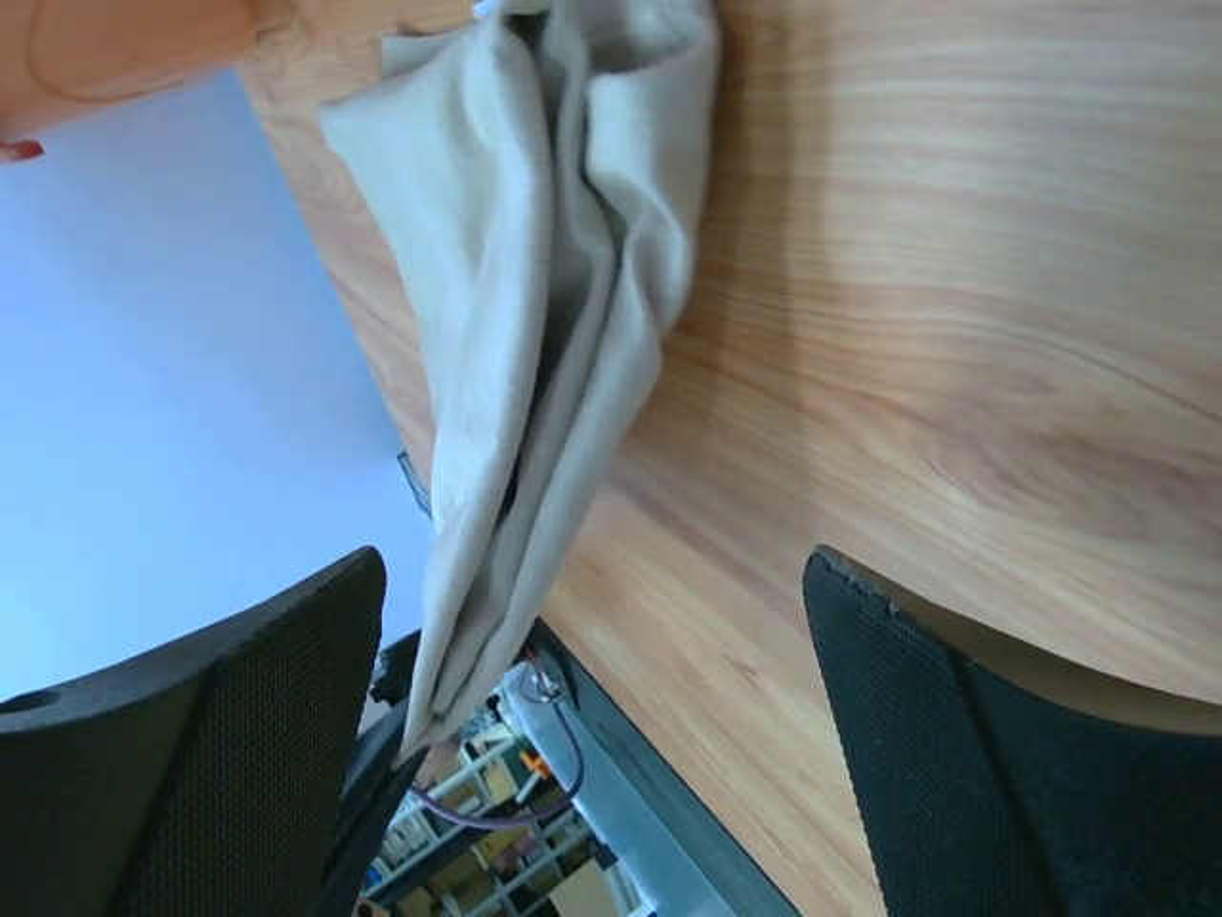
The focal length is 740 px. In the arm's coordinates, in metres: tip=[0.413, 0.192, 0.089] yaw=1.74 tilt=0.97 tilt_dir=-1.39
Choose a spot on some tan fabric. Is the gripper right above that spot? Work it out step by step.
Tan fabric: pixel (524, 153)
Where the gripper would land: (852, 407)
Error right in the picture ≈ -0.076 m
Error up in the picture ≈ 0.042 m
Picture right, in the arm's axes = (cos(yaw), sin(yaw)) = (cos(1.74), sin(1.74)) = (-0.168, 0.986)
Picture up, in the arm's axes = (-sin(yaw), cos(yaw)) = (-0.986, -0.168)
Move = error right × picture right + error up × picture up = -0.076 × (-0.168, 0.986) + 0.042 × (-0.986, -0.168) = (-0.029, -0.082) m
New position = tip + move = (0.413, 0.192) + (-0.029, -0.082) = (0.384, 0.110) m
Distance to move = √((-0.029)² + (-0.082)²) = 0.087 m
Lined up (within 0.02 m)? 0.087 ≥ 0.02, so no
